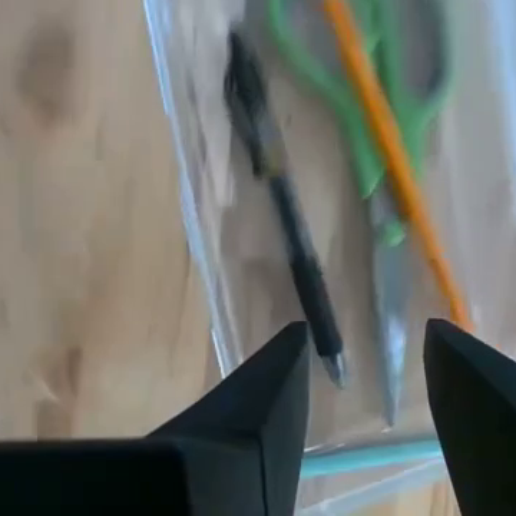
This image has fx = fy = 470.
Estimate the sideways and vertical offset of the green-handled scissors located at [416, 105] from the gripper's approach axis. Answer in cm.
2.9 cm right, 4.9 cm up
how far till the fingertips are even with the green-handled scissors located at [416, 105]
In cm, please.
approximately 10.6 cm
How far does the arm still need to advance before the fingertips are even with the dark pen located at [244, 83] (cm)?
approximately 9.0 cm
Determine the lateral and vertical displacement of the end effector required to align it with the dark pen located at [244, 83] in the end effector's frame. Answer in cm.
3.9 cm left, 5.7 cm up
